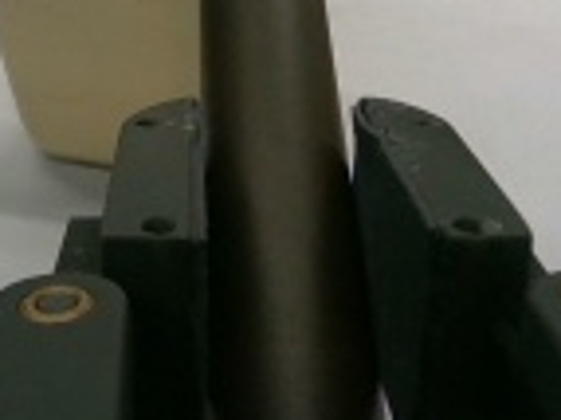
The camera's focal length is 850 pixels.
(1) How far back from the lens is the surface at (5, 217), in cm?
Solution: 27.9
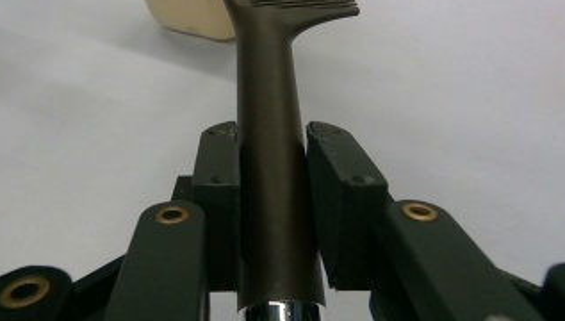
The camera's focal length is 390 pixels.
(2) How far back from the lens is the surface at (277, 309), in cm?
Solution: 7.7
